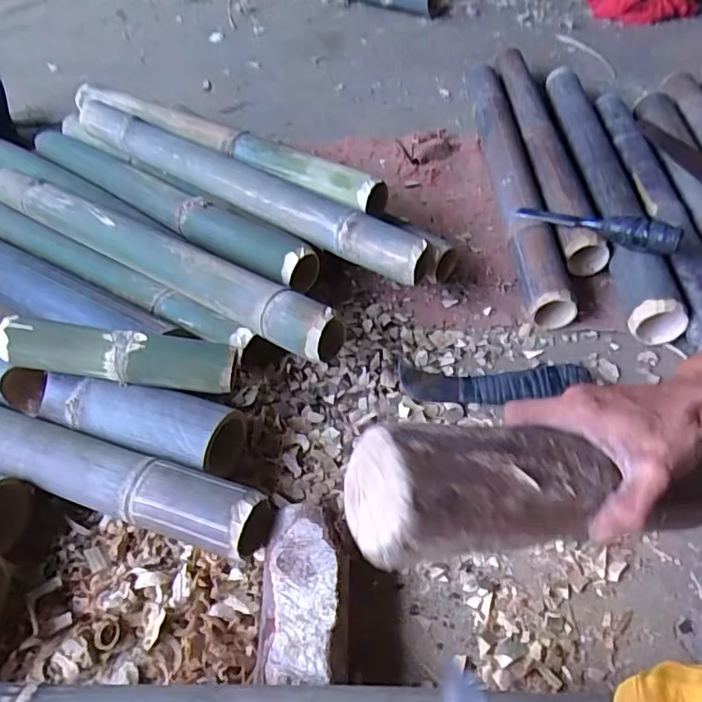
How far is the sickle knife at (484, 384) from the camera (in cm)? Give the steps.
Edge pixels: (398, 379), (593, 382)
Real size across the line of sight: about 22.0 cm
Size in pixels = sqrt((593 - 398)^2 + (382 - 379)^2) = 195 px
Focal length: about 550 px
Distance = focal length * real size / size in pixels = 550 * 22.0 / 195 = 62.1 cm
